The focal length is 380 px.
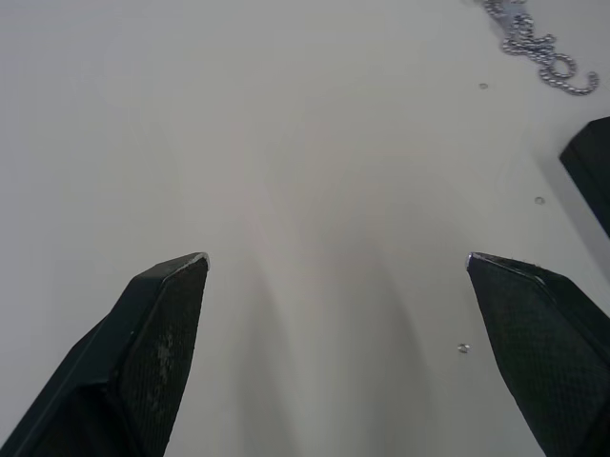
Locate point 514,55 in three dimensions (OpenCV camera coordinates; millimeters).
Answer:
(98, -81, 174)

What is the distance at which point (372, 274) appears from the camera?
0.14 meters

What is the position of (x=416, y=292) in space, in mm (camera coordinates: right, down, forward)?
(39, 23, 132)

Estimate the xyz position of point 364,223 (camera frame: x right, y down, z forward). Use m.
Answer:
(0.023, -0.002, 0.145)

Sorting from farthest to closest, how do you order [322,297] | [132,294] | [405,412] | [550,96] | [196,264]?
[550,96], [322,297], [405,412], [196,264], [132,294]

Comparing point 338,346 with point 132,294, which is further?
point 338,346

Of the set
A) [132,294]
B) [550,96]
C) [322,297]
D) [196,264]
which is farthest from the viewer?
[550,96]

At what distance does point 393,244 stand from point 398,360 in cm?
4.1

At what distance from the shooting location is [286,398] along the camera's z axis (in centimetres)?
12.2

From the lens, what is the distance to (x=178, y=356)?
3.02 inches

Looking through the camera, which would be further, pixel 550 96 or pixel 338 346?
pixel 550 96

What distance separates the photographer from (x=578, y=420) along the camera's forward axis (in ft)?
0.20

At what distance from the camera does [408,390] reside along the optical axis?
118mm

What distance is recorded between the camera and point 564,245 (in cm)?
13.4

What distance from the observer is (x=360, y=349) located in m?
0.13

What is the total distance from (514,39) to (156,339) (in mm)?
200

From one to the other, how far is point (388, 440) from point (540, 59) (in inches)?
6.87

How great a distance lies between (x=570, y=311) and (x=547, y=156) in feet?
0.36

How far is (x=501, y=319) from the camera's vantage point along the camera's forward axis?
83 mm

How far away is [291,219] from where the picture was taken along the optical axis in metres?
0.15

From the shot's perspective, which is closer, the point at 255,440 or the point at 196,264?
the point at 196,264

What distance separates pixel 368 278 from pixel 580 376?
0.262 ft
